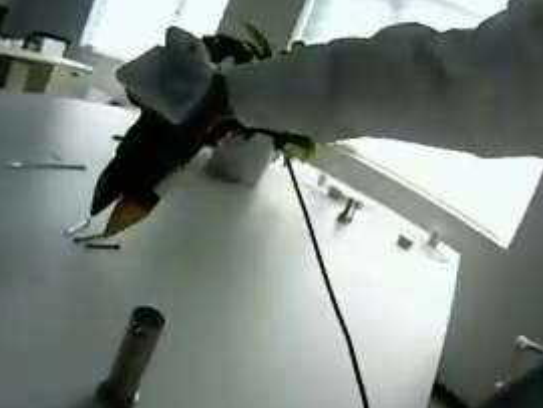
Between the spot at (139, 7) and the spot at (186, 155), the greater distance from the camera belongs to the spot at (139, 7).
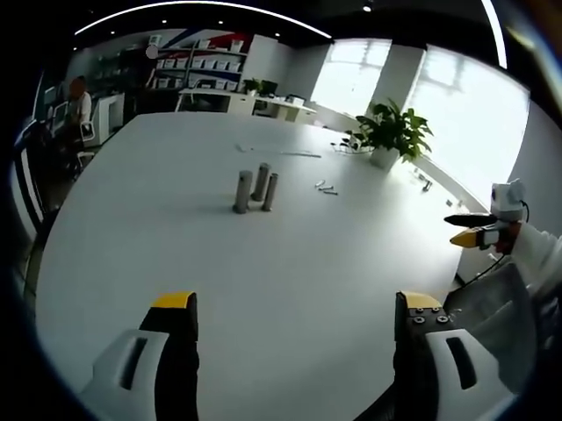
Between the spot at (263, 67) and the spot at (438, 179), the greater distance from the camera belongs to the spot at (263, 67).
